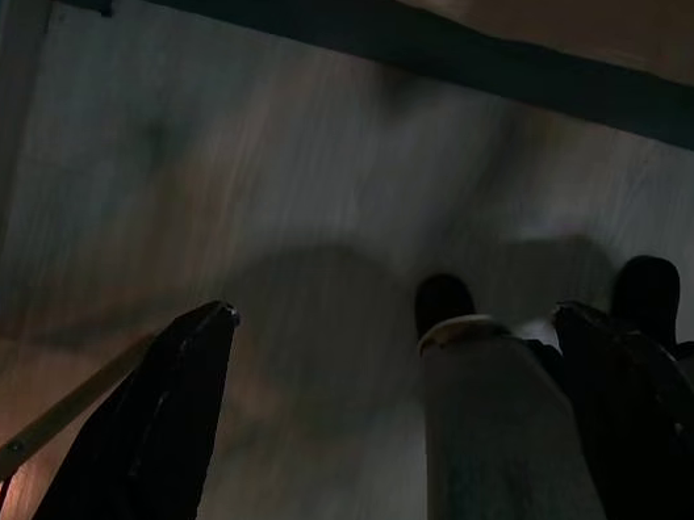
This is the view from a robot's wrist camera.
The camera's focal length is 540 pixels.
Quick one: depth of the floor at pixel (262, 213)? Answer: Around 63.6cm
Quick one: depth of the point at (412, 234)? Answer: Around 62.4cm
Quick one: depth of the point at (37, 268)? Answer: Around 65.8cm
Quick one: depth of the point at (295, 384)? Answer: Around 63.8cm
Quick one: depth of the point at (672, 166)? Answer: Around 59.5cm
